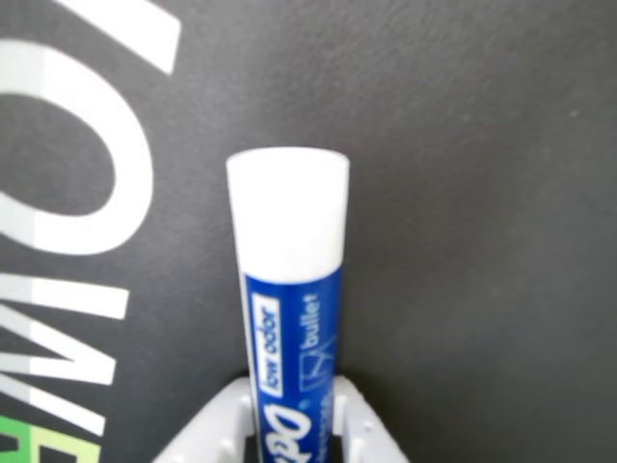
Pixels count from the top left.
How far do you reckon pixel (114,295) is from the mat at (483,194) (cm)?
About 7.9 cm.
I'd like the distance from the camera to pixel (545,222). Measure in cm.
About 6.7 cm.
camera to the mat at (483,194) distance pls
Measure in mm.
About 65 mm.
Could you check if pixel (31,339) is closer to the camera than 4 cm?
No.
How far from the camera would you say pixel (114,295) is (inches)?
About 2.9 in.
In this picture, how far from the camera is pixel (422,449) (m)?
About 0.096 m.
